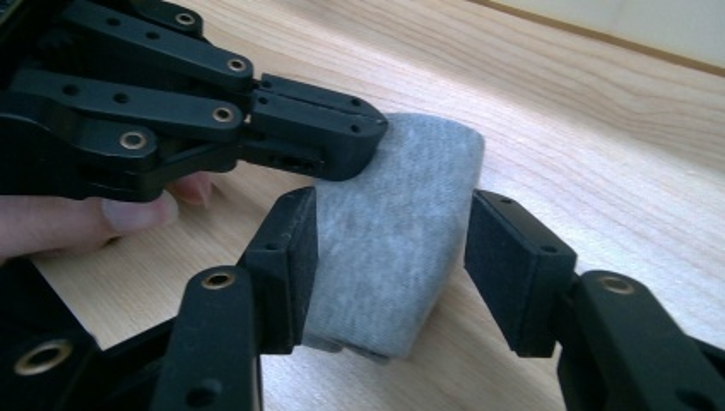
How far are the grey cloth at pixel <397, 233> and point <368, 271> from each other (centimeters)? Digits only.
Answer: 1.4
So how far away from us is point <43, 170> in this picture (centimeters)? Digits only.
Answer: 9.2
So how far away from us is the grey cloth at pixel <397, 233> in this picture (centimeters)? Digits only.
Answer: 10.4
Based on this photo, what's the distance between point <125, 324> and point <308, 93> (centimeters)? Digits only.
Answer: 11.8
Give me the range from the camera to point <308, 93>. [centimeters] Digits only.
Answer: 11.9
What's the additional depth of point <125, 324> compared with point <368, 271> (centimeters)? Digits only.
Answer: 5.1
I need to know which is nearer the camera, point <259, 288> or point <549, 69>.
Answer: point <259, 288>
